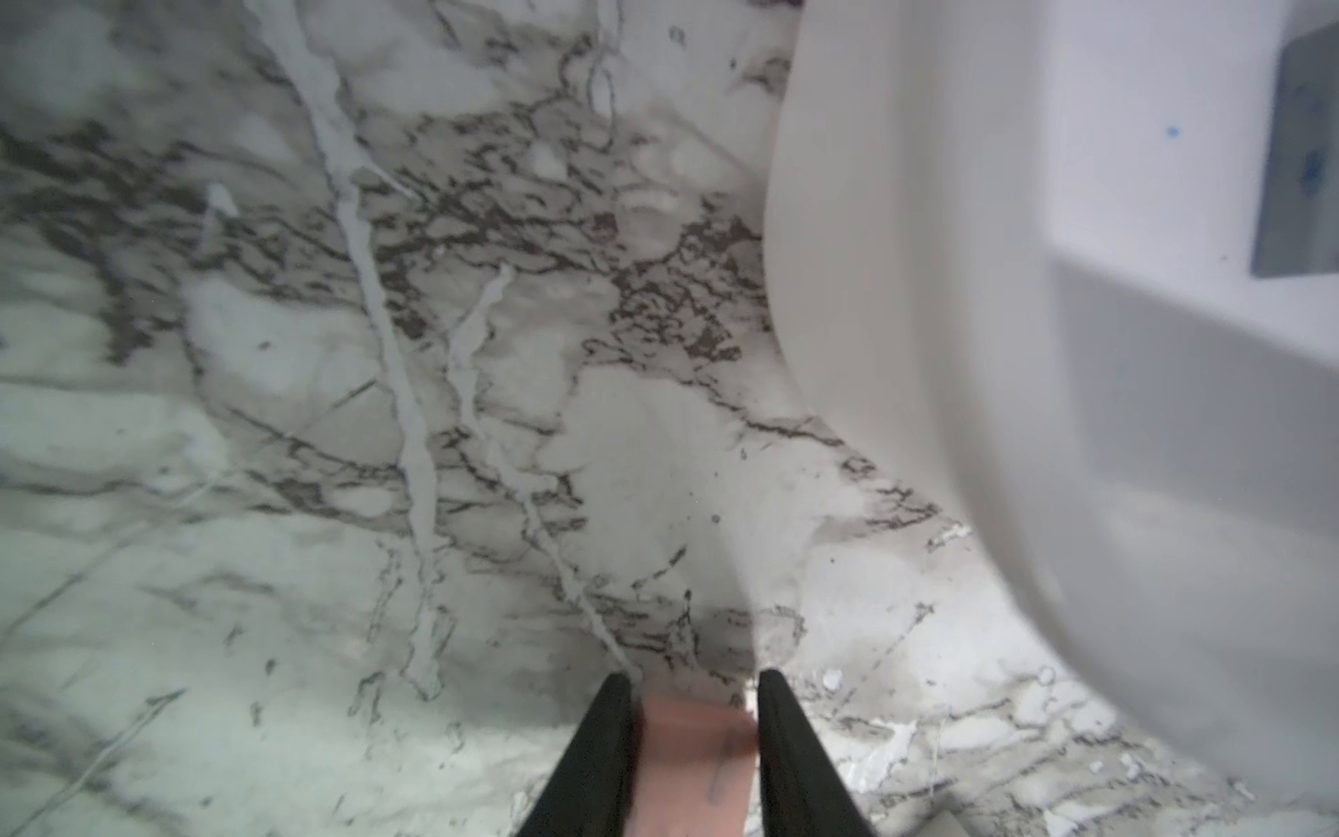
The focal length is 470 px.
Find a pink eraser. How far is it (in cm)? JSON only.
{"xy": [681, 806], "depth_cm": 7.5}
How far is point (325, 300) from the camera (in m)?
0.061
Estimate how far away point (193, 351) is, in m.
0.060
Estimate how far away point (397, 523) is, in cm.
7.0
